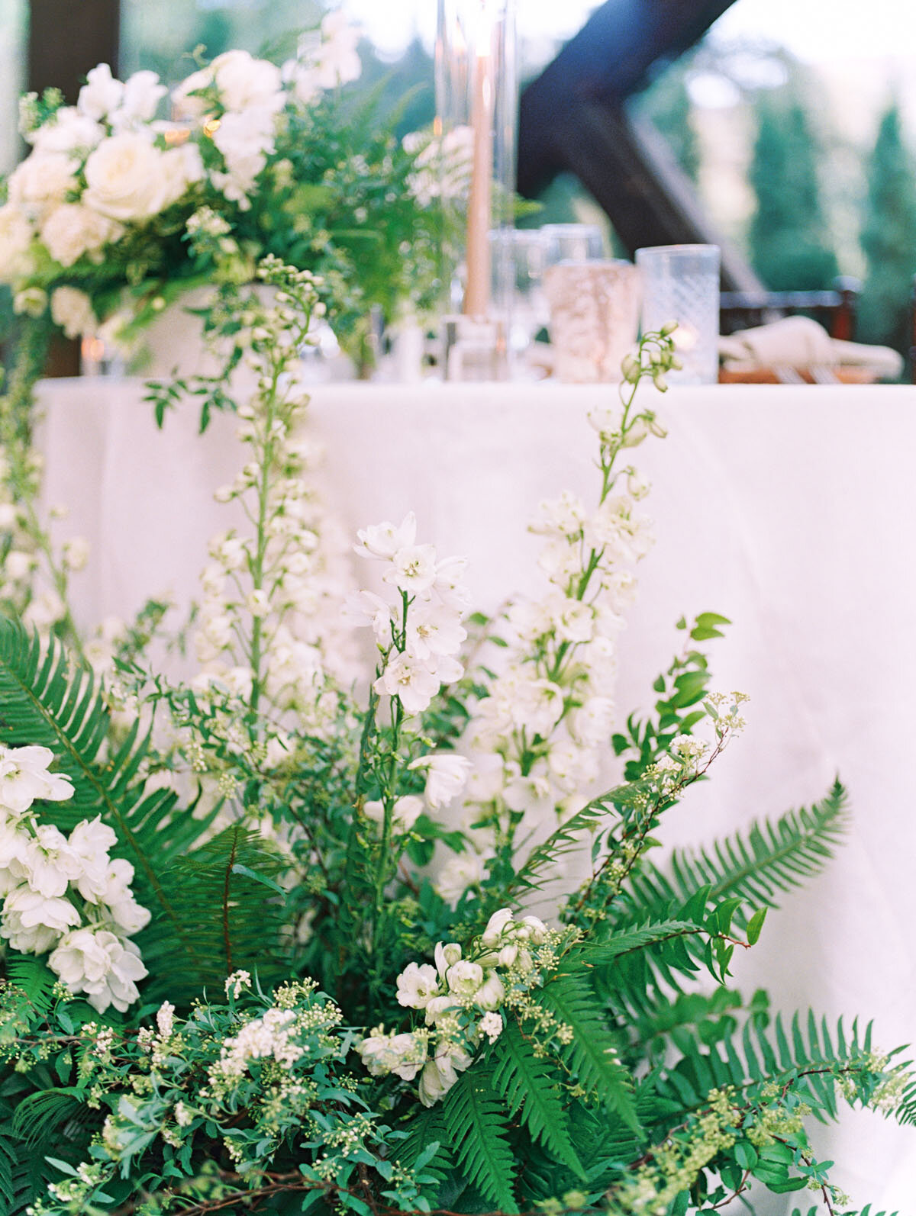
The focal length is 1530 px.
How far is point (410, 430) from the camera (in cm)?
107.5
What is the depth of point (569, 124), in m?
2.096
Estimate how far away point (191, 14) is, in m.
2.316
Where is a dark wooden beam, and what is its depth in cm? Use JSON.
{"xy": [643, 186], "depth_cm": 203.4}
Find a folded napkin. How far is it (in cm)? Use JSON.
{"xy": [804, 348], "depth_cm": 114.9}
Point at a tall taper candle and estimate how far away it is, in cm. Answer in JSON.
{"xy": [479, 185], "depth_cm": 115.9}
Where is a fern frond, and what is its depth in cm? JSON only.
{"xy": [749, 860], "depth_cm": 99.1}
